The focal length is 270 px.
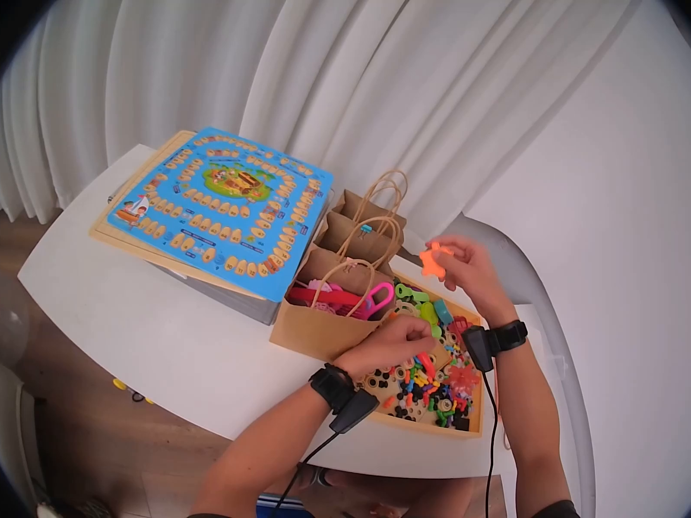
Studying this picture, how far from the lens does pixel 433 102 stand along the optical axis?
66.6 centimetres

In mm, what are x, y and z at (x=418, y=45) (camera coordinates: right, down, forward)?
(186, -584, 525)

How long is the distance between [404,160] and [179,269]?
2.460 feet

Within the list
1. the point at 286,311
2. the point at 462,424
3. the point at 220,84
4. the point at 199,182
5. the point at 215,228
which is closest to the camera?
the point at 286,311

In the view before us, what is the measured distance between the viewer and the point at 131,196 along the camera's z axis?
285 millimetres

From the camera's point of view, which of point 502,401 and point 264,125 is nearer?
point 502,401

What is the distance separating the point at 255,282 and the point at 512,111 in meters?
0.94

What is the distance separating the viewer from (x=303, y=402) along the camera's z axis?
28.8 cm

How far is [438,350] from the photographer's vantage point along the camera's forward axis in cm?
48.5

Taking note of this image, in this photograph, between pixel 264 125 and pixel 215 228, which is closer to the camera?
pixel 215 228

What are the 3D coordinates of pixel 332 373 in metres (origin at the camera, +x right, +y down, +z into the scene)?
(-0.018, 0.144, 0.313)

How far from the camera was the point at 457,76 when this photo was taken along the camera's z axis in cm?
58.9

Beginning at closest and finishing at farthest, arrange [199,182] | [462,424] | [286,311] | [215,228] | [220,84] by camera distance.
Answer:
[286,311]
[215,228]
[199,182]
[462,424]
[220,84]

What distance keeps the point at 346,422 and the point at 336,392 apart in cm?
4.6

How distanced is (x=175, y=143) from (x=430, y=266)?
1.618ft

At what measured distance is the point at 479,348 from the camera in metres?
0.33

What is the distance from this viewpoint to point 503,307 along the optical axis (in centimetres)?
31.7

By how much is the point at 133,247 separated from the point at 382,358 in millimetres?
359

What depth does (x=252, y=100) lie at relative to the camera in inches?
23.55

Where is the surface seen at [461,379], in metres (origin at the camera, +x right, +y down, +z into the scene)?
(0.226, 0.234, 0.446)

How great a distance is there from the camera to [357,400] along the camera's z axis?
0.31 m

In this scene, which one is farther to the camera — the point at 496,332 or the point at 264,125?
the point at 264,125

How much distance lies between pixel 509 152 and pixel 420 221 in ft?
1.62
